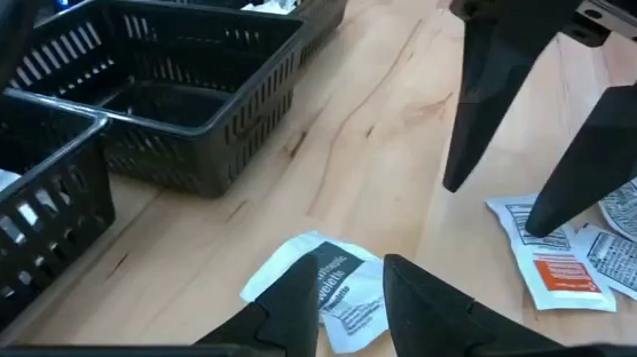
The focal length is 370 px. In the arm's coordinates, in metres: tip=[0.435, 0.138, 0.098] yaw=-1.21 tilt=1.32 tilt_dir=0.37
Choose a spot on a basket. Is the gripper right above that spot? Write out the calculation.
Basket: pixel (33, 139)
Where the gripper would land: (355, 353)
Error right in the image ≈ -0.138 m
Error up in the image ≈ 0.074 m
Image right, in the arm's axes = (cos(yaw), sin(yaw)) = (cos(-1.21), sin(-1.21)) = (0.353, -0.936)
Image up, in the arm's axes = (-sin(yaw), cos(yaw)) = (0.936, 0.353)
Move = error right × image right + error up × image up = -0.138 × (0.353, -0.936) + 0.074 × (0.936, 0.353) = (0.021, 0.155) m
Target = tip + move = (0.435, 0.138) + (0.021, 0.155) = (0.456, 0.293) m
Length of the move = √(0.021² + 0.155²) = 0.156 m
Lined up (within 0.02 m)? 0.156 ≥ 0.02, so no
